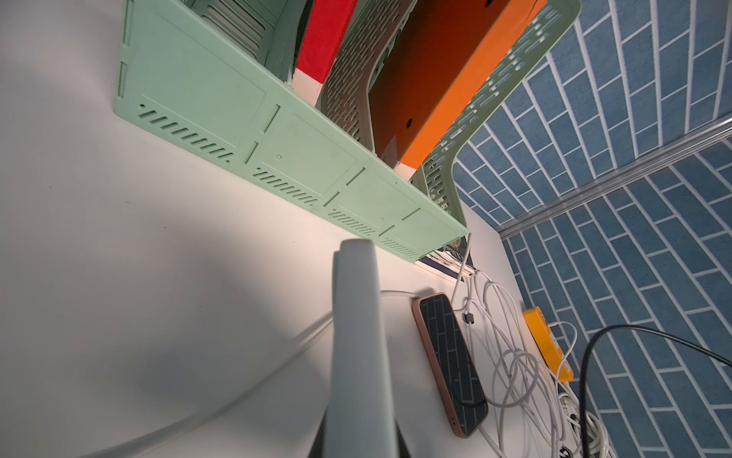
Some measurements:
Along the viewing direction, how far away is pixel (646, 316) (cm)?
About 52.8 cm.
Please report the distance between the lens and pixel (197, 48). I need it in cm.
About 14.1 cm.
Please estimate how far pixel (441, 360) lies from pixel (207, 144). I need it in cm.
About 30.0 cm.
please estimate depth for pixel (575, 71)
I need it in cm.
About 42.4 cm.
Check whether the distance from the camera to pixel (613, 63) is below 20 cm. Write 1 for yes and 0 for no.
0
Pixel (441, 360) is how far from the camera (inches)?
About 11.4 in.
